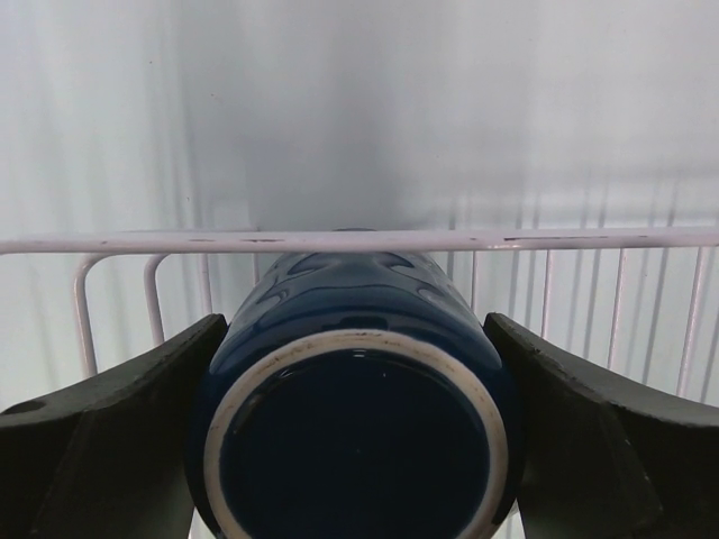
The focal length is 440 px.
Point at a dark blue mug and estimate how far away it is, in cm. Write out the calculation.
Position in the image: (355, 414)
Edge pixels: (197, 395), (517, 395)
Size in the image = 517 - 197 = 320 px
Physical size: about 7.2 cm
Depth = focal length * physical size / size in the image = 440 * 7.2 / 320 = 9.9 cm
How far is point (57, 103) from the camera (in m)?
0.173
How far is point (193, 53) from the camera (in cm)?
17.0
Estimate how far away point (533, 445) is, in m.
0.107
